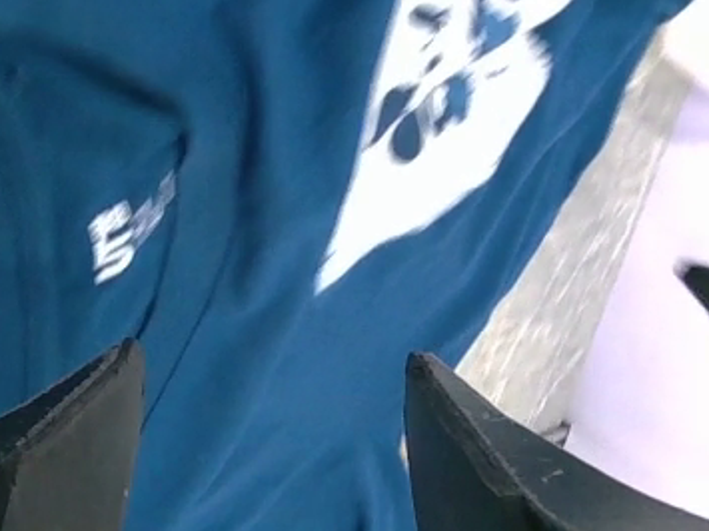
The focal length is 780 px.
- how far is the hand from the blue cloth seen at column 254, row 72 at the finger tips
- about 10.9 centimetres
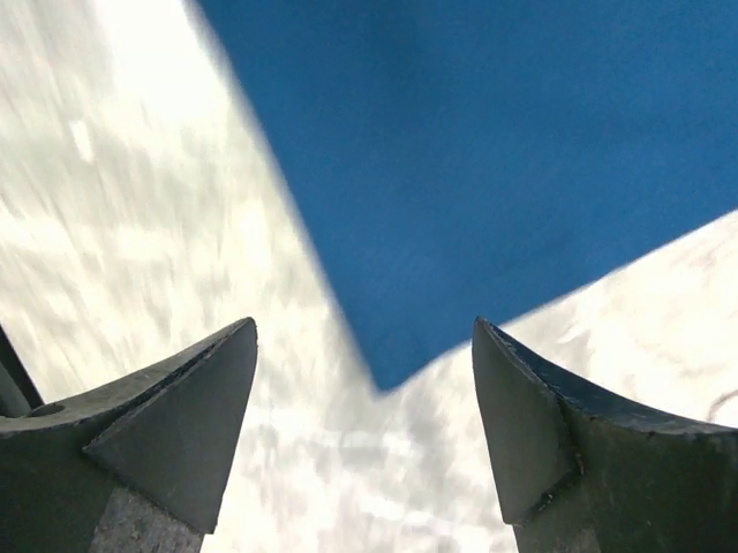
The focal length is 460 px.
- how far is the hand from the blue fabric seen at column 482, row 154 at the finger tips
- about 11.1 centimetres
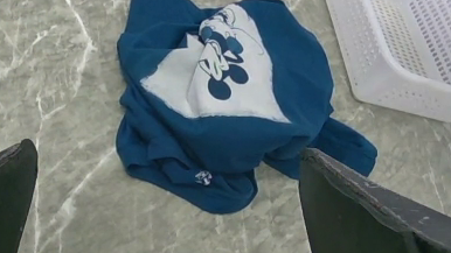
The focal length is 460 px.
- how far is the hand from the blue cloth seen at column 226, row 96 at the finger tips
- about 31.0 centimetres
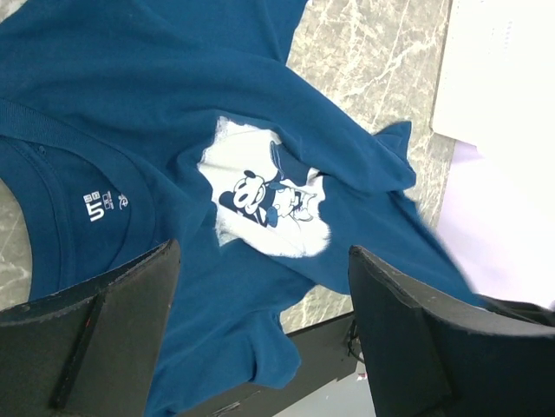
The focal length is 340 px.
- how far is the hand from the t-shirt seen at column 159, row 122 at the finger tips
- about 17.9 centimetres
